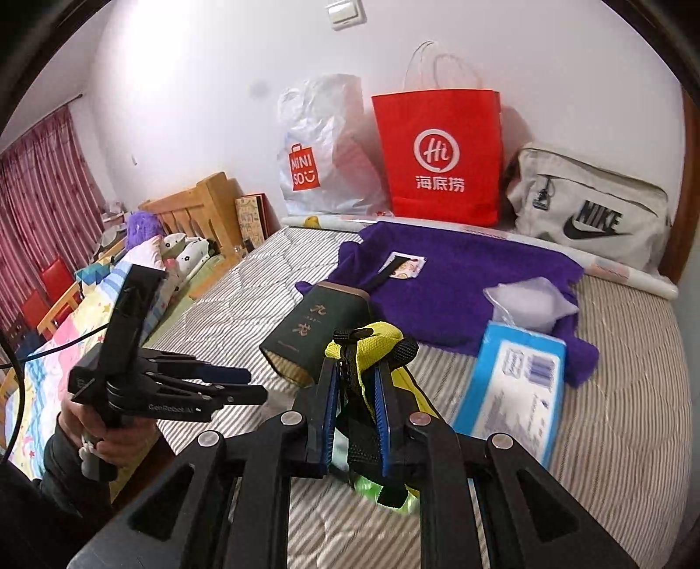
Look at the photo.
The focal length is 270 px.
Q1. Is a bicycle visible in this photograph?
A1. No, there is no bicycle visible in the photograph.

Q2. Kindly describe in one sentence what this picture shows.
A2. A black gripper holds a yellow and black item above a striped surface bearing a dark green box, a purple cloth, a blue and white package and several bags, while a hand holds another black gripper device at the left.

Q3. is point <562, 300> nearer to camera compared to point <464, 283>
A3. Yes.

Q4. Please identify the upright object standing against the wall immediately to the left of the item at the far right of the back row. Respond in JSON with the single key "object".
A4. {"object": "red shopping bag"}

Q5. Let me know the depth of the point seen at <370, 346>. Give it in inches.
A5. ~4.4 inches.

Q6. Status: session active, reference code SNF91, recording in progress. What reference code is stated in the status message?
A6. The code is SNF91.

